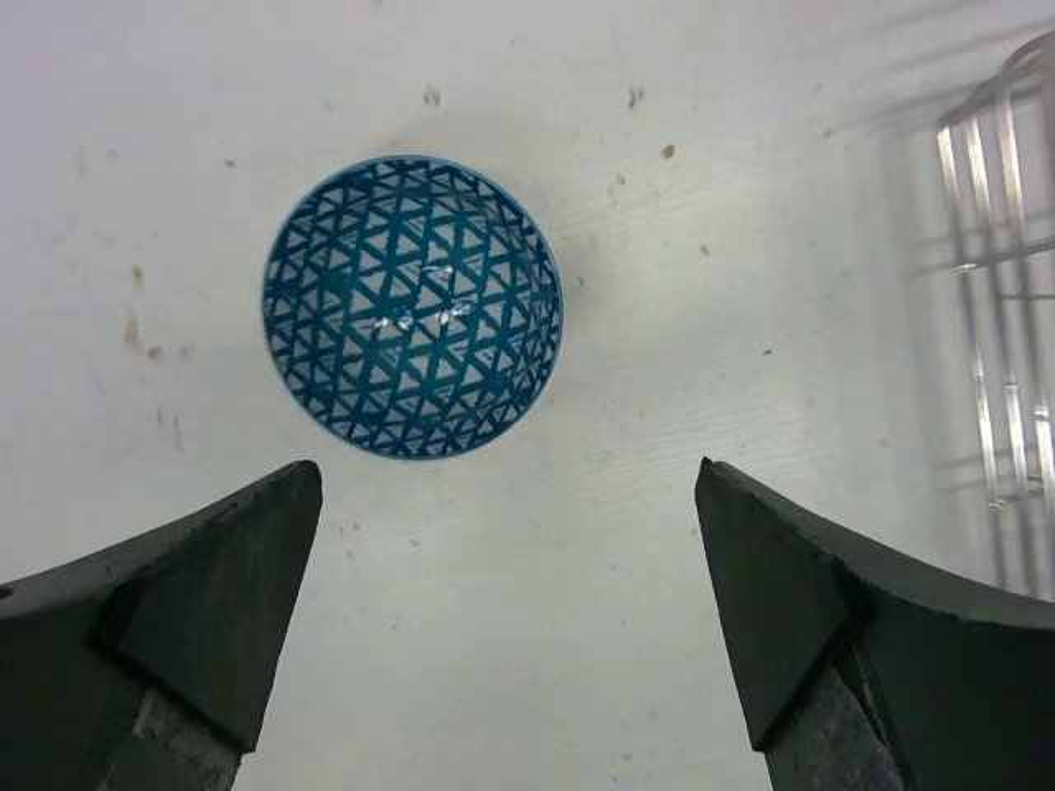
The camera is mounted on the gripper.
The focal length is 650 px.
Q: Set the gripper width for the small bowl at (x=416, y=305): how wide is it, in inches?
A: Best guess: 4.6 inches.
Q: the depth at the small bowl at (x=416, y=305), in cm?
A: 29.4 centimeters.
